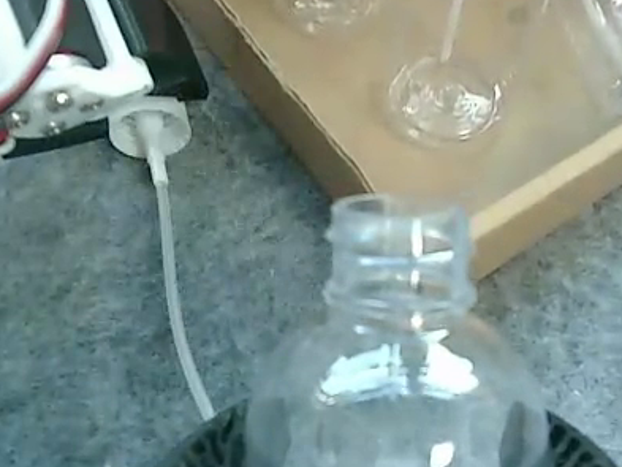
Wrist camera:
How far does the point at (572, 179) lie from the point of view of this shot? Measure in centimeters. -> It's roughly 16.3 cm from the lens.
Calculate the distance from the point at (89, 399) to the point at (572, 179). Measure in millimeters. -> I get 132 mm.
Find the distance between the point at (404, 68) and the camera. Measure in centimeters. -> Depth: 23.0 cm.
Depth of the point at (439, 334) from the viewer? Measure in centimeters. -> About 9.6 cm.
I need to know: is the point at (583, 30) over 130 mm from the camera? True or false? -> true
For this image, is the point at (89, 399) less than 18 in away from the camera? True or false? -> true
